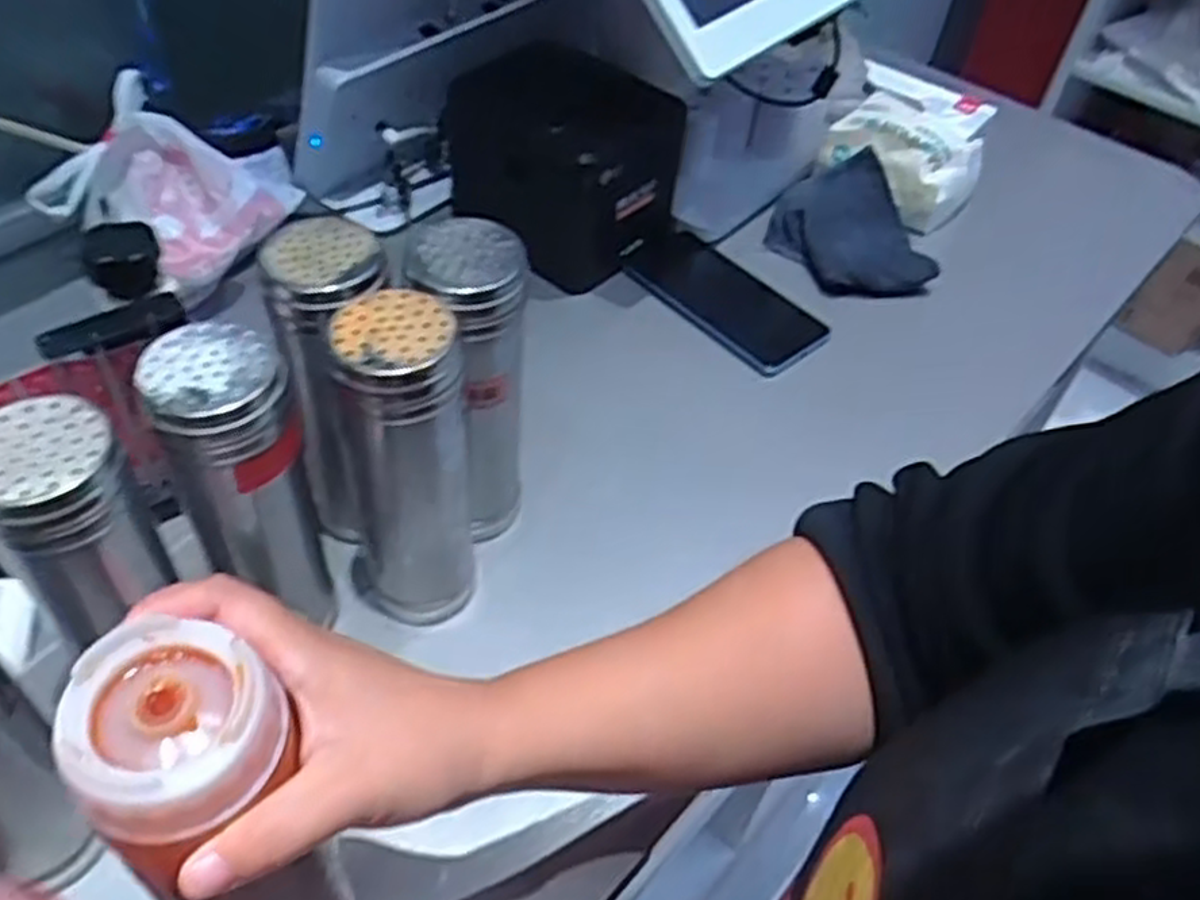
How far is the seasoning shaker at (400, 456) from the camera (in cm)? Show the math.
Edge pixels: (385, 287), (436, 623)
True size parallel to the image plane ≈ 18.2 cm
Size in the image = sqrt((436 - 385)^2 + (623 - 287)^2) = 340 px
Focal length ≈ 960 px
Depth = focal length * true size / size in the image = 960 * 18.2 / 340 = 51.4 cm
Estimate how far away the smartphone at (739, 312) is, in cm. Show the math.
Edge pixels: (642, 246), (803, 357)
True size parallel to the image plane ≈ 15.7 cm
Size in the image = sqrt((803 - 642)^2 + (357 - 246)^2) = 196 px
Depth = focal length * true size / size in the image = 960 * 15.7 / 196 = 76.9 cm
